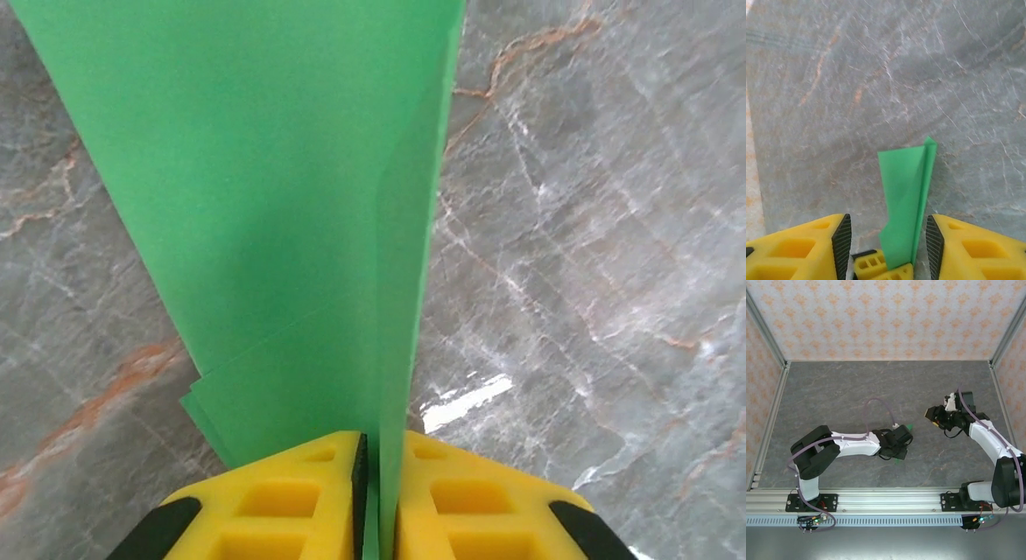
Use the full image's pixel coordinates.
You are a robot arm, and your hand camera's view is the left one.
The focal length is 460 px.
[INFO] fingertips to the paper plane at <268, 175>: 2 centimeters left; 5 centimeters up; 1 centimeter forward
